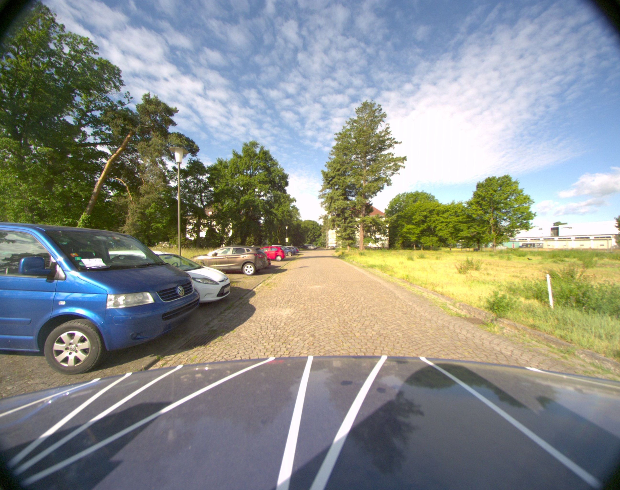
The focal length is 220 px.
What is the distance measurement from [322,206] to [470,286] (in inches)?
1682

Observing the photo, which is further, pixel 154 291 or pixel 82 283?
pixel 154 291

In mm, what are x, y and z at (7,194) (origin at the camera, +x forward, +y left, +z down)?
(22195, 30982, -5390)

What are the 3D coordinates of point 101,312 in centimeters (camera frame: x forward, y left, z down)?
(268, 259, 80)

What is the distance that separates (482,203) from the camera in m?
33.8

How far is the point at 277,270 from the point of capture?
15000mm

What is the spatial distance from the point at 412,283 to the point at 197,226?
43060 millimetres

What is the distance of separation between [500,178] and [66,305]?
42.9 metres

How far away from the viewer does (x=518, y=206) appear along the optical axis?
2943cm

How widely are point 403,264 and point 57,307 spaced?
18.2 m

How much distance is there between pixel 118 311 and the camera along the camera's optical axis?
281cm

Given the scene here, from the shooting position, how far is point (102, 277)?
3057 mm

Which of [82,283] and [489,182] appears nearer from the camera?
[82,283]

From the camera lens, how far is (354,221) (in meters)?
44.0

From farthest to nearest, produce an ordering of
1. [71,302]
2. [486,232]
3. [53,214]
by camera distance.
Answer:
[486,232] > [53,214] > [71,302]

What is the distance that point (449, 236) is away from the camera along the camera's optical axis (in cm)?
4234

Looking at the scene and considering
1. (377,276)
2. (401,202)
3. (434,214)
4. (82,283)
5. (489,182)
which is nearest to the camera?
(82,283)

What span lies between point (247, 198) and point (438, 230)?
4043cm

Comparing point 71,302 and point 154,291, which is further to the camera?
point 154,291

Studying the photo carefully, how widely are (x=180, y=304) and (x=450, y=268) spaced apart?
15930 mm

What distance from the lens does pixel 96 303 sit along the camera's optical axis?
8.83 feet

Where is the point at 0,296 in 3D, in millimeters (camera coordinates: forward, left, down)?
(2650, 3784, 595)

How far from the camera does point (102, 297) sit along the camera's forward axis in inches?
108
